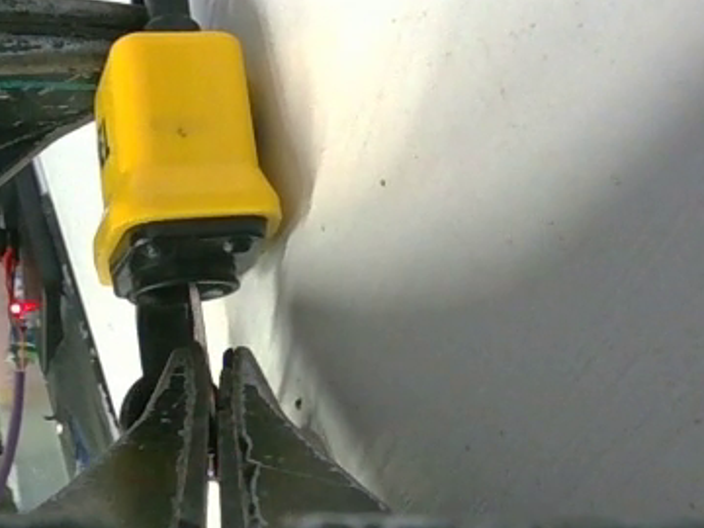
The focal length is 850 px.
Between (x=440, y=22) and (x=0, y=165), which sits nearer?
(x=440, y=22)

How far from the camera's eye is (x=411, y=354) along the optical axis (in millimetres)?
115

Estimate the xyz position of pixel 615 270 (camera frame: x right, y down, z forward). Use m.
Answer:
(0.023, 0.001, 0.081)

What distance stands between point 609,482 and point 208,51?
91 millimetres

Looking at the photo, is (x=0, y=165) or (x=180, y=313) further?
(x=0, y=165)

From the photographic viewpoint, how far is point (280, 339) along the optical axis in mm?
154

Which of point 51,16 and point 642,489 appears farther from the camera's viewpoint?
point 51,16

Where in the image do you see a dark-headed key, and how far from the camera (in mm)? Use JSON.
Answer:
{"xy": [165, 319], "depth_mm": 143}

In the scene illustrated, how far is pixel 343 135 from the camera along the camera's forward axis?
0.12 m

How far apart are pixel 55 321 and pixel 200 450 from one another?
31.6cm

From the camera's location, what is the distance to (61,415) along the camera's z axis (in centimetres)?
38.8

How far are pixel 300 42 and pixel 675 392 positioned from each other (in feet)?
0.26

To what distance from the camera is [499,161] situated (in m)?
0.09

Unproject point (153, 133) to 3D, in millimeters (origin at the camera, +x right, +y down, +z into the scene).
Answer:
(-32, -21, 131)

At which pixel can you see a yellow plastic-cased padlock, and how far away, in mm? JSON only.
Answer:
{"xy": [180, 157], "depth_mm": 132}

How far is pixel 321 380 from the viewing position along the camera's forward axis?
141 millimetres

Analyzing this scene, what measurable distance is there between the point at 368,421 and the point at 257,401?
22 mm

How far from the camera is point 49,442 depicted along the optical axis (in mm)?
481

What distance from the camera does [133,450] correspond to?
0.303 ft
